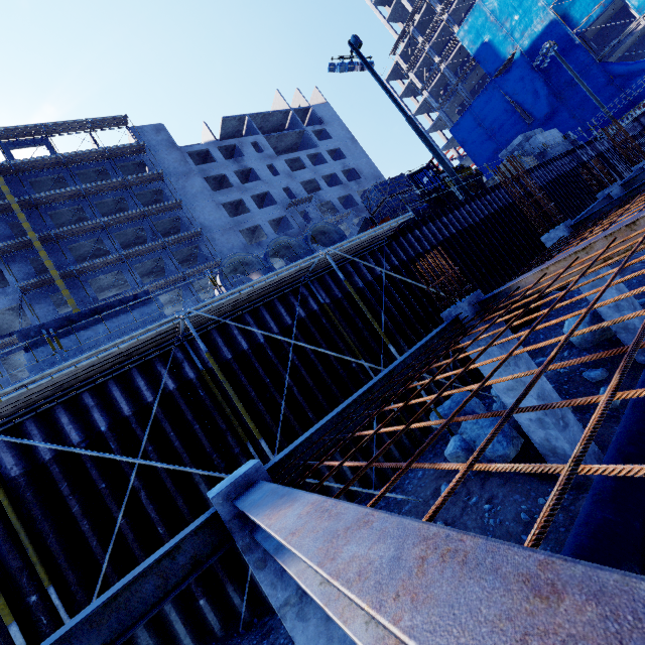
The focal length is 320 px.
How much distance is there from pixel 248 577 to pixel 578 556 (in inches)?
240

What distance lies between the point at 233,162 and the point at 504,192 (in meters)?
35.1

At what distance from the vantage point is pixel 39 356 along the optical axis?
9547 mm

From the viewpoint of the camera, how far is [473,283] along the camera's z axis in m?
13.2

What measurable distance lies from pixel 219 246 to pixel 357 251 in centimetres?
2849

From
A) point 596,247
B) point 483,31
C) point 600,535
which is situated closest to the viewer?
point 600,535

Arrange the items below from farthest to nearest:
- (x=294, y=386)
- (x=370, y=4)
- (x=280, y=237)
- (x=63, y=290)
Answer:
(x=370, y=4), (x=63, y=290), (x=280, y=237), (x=294, y=386)

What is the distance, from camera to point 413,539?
107 centimetres

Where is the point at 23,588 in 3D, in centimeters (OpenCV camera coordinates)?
(-517, 460, 558)

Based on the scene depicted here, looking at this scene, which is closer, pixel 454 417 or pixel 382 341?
pixel 454 417

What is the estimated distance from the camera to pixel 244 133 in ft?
157

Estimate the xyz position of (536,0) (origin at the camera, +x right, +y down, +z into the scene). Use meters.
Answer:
(24.38, -36.66, 36.72)

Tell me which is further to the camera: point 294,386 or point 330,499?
point 294,386

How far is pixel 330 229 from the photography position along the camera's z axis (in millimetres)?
12281

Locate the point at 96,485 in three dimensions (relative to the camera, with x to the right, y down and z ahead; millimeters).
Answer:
(-4516, 3249, 6438)

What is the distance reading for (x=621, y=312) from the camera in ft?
27.3

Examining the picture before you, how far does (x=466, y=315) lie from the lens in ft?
19.5

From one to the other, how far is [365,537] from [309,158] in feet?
180

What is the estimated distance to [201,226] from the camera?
36344 millimetres

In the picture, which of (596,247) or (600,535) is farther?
(596,247)

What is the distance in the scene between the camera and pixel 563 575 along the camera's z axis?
0.67 metres

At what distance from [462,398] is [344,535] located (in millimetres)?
8182

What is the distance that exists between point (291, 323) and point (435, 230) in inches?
315
